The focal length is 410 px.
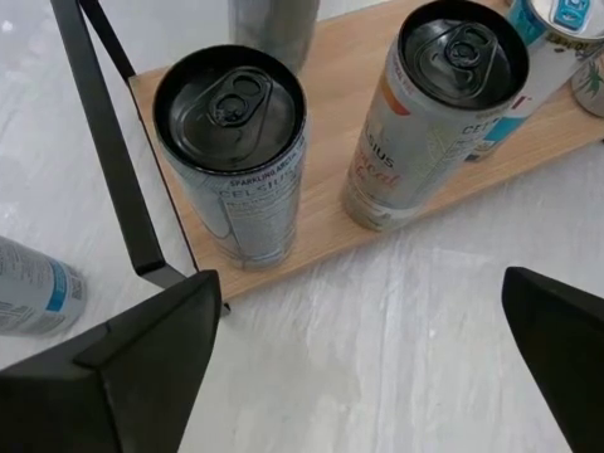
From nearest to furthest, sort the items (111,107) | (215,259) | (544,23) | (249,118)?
(249,118) → (111,107) → (544,23) → (215,259)

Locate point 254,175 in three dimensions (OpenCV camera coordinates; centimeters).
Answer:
(-1.6, -1.8, 14.4)

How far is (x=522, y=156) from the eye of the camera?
0.32 m

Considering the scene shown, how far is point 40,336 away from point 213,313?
0.26m

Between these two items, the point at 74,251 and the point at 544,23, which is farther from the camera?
the point at 74,251

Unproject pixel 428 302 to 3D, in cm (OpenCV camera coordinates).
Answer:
(10.3, 6.2, 32.8)

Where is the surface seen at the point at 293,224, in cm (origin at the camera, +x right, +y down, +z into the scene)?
(-0.5, -0.1, 24.0)

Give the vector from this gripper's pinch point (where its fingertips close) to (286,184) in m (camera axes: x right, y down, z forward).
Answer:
(-0.023, -0.036, 0.056)

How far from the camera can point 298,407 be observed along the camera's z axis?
300 millimetres

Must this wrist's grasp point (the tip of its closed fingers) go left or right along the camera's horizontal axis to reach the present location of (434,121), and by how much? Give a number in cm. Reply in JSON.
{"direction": "right", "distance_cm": 3.8}

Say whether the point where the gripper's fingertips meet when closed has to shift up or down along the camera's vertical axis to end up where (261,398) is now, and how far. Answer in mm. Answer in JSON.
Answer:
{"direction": "down", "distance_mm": 107}

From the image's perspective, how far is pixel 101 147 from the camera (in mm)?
164

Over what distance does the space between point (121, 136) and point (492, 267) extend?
0.983 ft

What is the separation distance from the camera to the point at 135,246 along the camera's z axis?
6.04 inches

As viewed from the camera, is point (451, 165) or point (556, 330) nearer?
point (556, 330)

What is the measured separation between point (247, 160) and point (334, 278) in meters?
0.20

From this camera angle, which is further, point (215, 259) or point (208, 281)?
point (215, 259)

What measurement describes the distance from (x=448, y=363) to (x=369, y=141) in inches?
7.76

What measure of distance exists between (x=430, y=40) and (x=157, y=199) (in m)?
0.26

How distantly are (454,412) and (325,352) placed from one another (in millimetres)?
108

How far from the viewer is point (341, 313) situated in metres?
0.32

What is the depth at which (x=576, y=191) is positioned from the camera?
1.202ft

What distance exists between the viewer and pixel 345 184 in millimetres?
290

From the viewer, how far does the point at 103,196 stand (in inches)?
13.66

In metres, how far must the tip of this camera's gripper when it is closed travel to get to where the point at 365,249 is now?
0.23

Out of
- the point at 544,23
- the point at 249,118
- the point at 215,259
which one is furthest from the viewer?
the point at 215,259

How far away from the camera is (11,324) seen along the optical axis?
0.812ft
